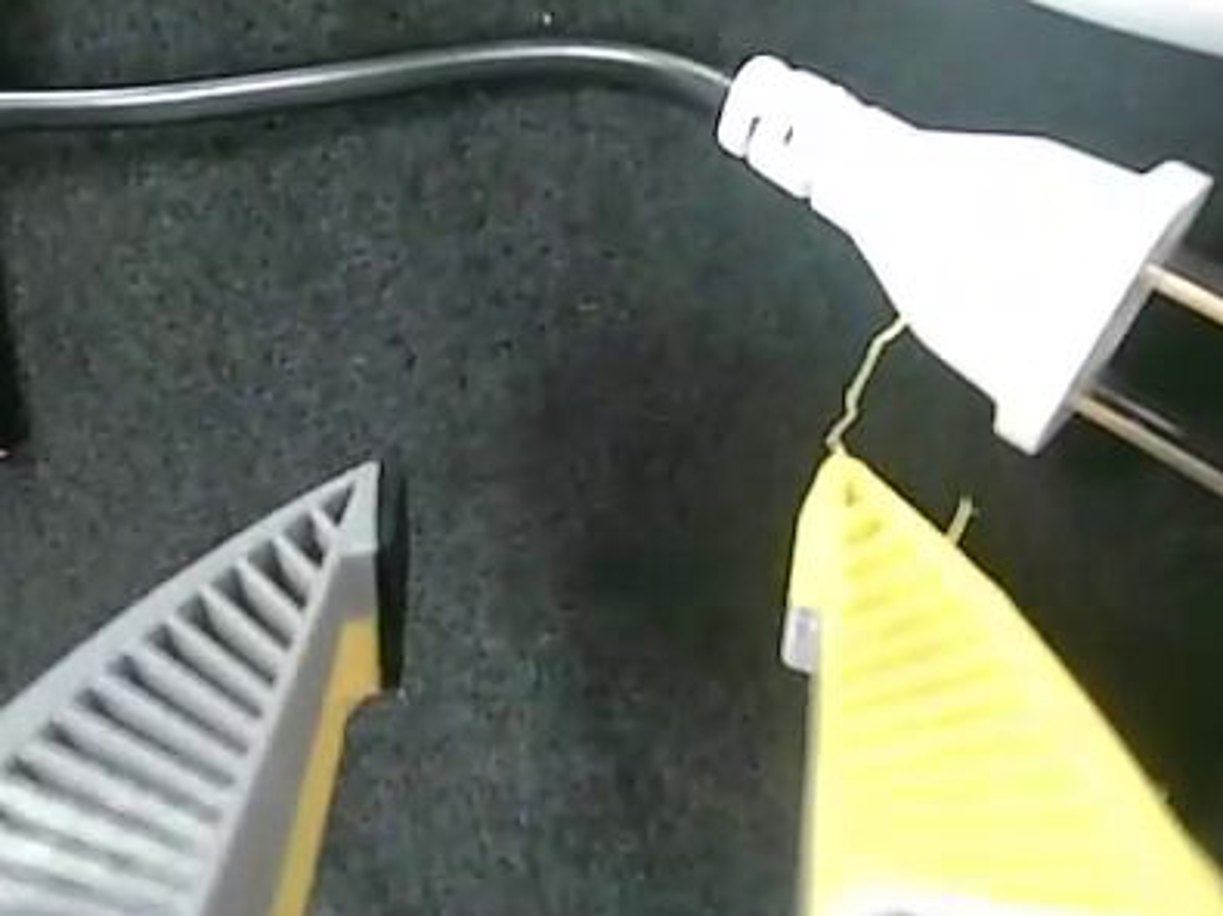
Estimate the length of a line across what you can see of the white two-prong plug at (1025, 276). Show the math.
Actual size ≈ 2.1 cm
Opposite edges: (994, 399), (1060, 144)
Apparent size = sqrt((1060 - 994)^2 + (399 - 144)^2) = 263 px
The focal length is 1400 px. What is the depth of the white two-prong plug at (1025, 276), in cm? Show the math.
Distance from the camera = focal length * actual size / apparent size = 1400 * 2.1 / 263 = 11.2 cm
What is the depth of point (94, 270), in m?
0.157
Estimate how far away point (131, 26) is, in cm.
15.6
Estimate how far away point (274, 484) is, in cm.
14.8
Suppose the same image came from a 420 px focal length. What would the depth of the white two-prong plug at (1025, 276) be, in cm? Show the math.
Distance from the camera = focal length * actual size / apparent size = 420 * 2.1 / 263 = 3.4 cm
